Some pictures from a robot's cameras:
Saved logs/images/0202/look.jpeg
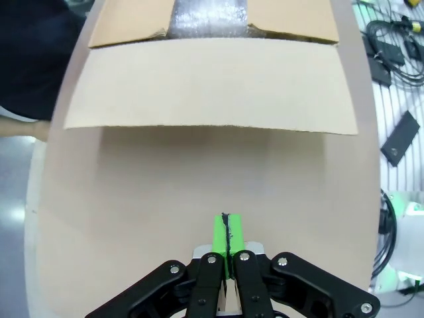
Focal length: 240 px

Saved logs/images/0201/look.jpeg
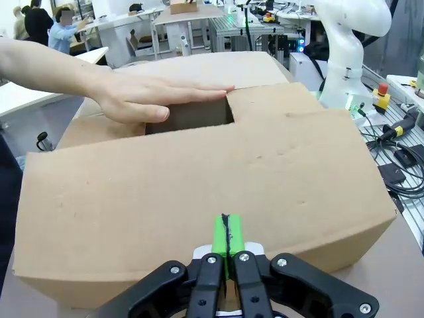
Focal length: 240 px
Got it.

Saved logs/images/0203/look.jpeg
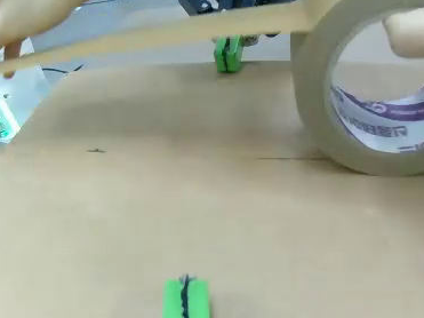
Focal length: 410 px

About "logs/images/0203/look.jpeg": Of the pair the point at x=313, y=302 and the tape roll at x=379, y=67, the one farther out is the tape roll at x=379, y=67.
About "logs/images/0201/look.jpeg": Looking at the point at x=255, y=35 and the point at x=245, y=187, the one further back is the point at x=255, y=35.
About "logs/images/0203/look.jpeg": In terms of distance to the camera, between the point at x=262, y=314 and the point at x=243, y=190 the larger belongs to the point at x=243, y=190.
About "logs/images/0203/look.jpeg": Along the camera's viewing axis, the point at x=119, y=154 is 25.1 cm out.
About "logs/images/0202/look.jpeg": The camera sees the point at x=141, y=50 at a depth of 27.7 cm.
